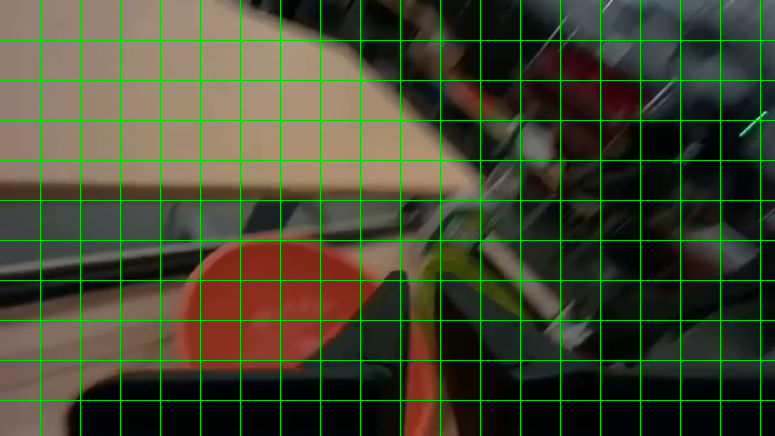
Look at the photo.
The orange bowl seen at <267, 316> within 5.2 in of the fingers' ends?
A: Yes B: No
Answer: B
